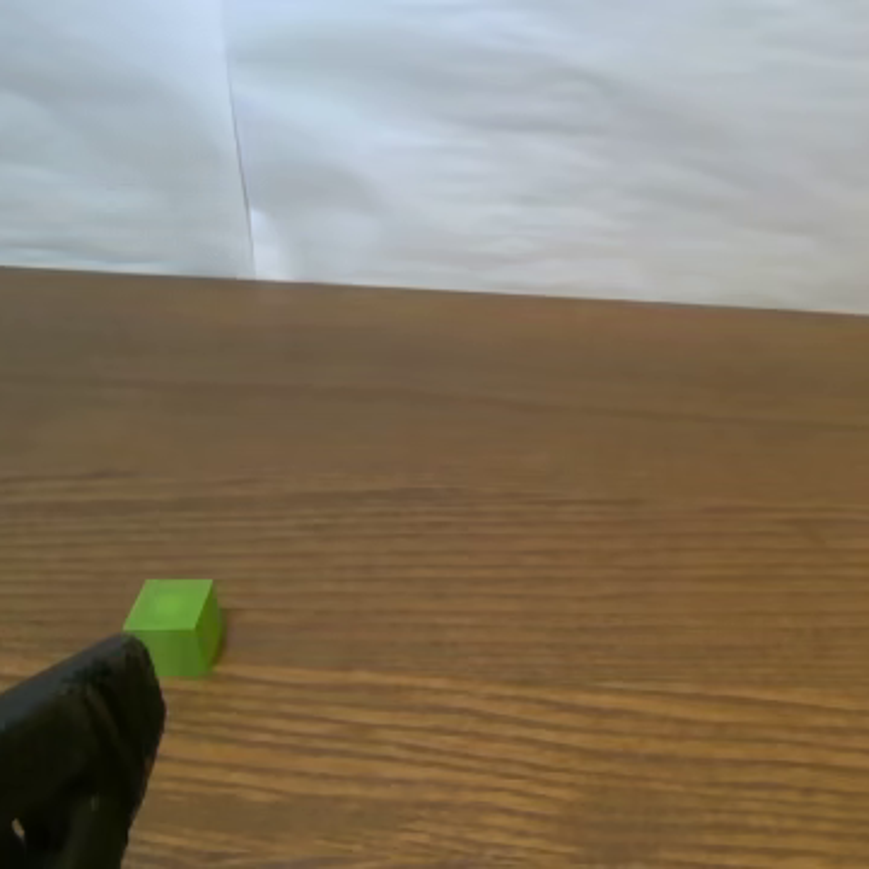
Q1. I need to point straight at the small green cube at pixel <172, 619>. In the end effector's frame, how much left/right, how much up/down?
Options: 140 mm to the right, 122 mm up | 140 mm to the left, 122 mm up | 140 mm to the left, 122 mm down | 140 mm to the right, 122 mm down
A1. 140 mm to the left, 122 mm down

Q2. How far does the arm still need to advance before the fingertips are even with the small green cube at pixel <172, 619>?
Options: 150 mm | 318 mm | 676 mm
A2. 150 mm

